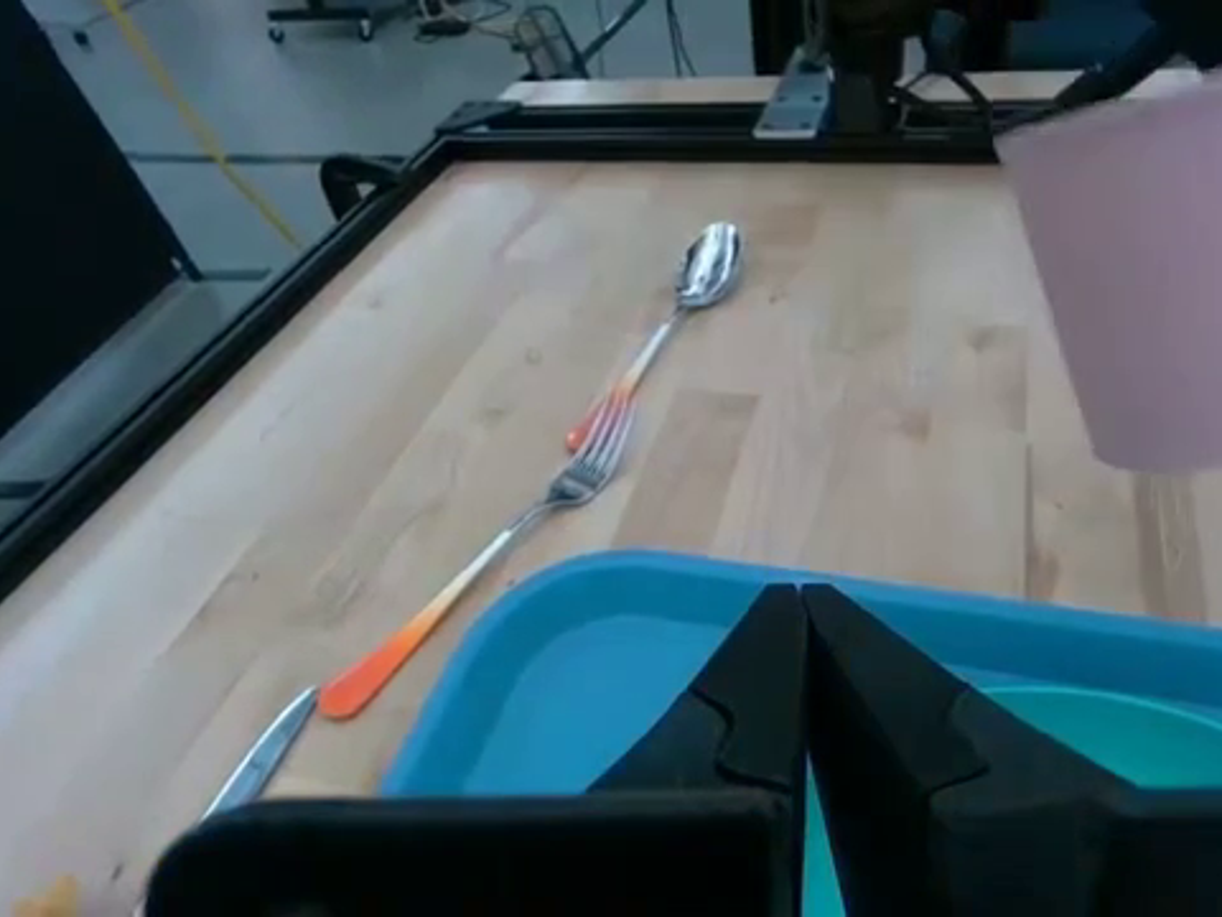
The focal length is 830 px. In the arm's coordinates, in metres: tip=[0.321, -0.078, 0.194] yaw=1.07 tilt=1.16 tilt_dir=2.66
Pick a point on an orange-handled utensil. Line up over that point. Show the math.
Orange-handled utensil: pixel (586, 475)
Where the gripper would land: below the picture
Gap right in the picture ~ -0.088 m
Gap up in the picture ~ 0.242 m
Picture right, in the arm's axes = (cos(yaw), sin(yaw)) = (cos(1.07), sin(1.07)) = (0.480, 0.877)
Picture up, in the arm's axes = (-sin(yaw), cos(yaw)) = (-0.877, 0.480)
Move = gap right * picture right + gap up * picture up = -0.088 * (0.480, 0.877) + 0.242 * (-0.877, 0.480) = (-0.254, 0.039) m
New position = tip + move = (0.321, -0.078) + (-0.254, 0.039) = (0.067, -0.039) m
Length of the move = sqrt((-0.254)**2 + 0.039**2) = 0.257 m
Lined up before moving (within 0.02 m)? 0.257 >= 0.02, so no
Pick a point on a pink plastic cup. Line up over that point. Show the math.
Pink plastic cup: pixel (1157, 179)
Where the gripper would land: below the picture
Gap right in the picture ~ 0.105 m
Gap up in the picture ~ 0.141 m
Picture right, in the arm's axes = (cos(yaw), sin(yaw)) = (cos(1.07), sin(1.07)) = (0.480, 0.877)
Picture up, in the arm's axes = (-sin(yaw), cos(yaw)) = (-0.877, 0.480)
Move = gap right * picture right + gap up * picture up = 0.105 * (0.480, 0.877) + 0.141 * (-0.877, 0.480) = (-0.073, 0.160) m
New position = tip + move = (0.321, -0.078) + (-0.073, 0.160) = (0.248, 0.082) m
Length of the move = sqrt((-0.073)**2 + 0.160**2) = 0.176 m
Lined up before moving (within 0.02 m)? 0.176 >= 0.02, so no
